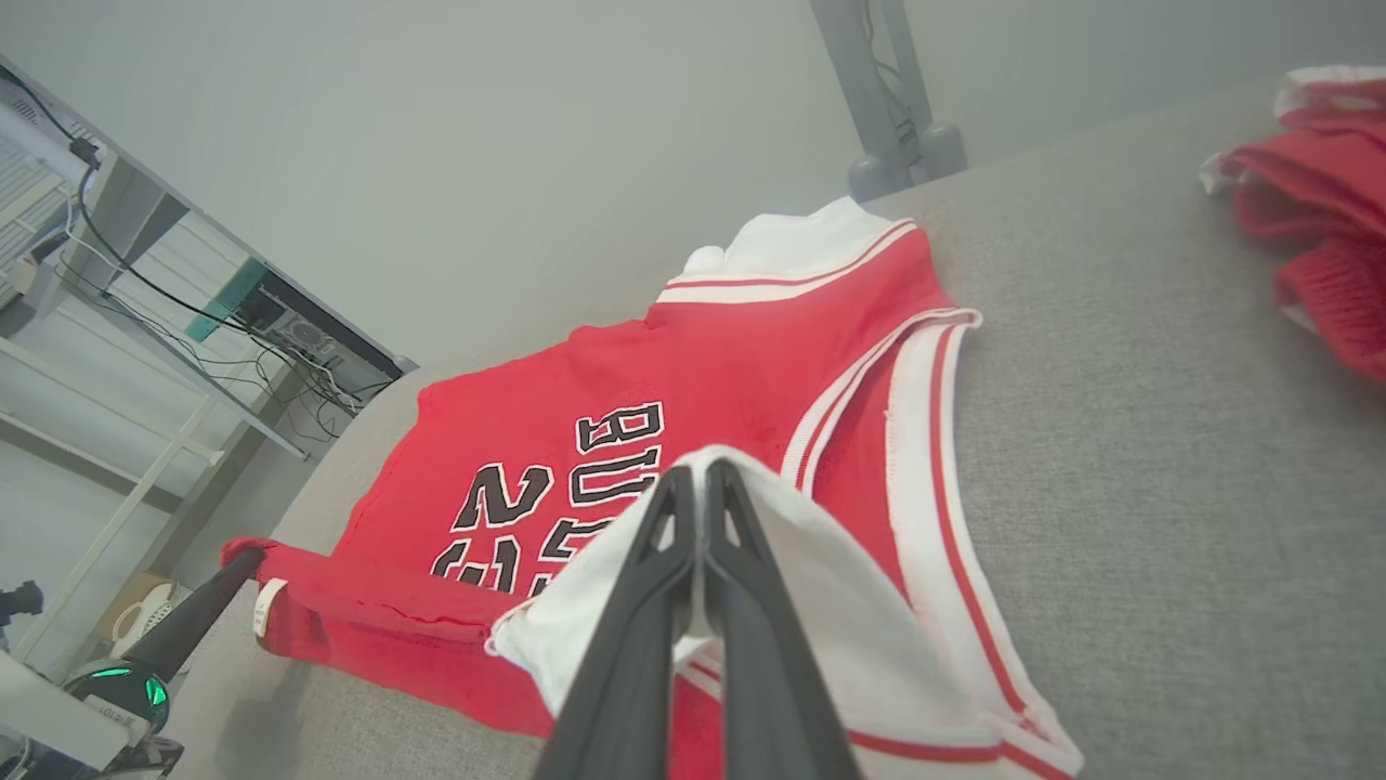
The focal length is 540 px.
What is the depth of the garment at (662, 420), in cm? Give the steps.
Actual size ~ 36.8 cm
Edges: (346, 671), (912, 224)
Size in pixels = sqrt((912 - 346)**2 + (671 - 224)**2) = 721 px
Depth = focal length * actual size / size in pixels = 540 * 36.8 / 721 = 27.6 cm
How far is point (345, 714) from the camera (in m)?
0.279
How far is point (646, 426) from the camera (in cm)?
26.5
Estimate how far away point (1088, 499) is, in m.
0.151
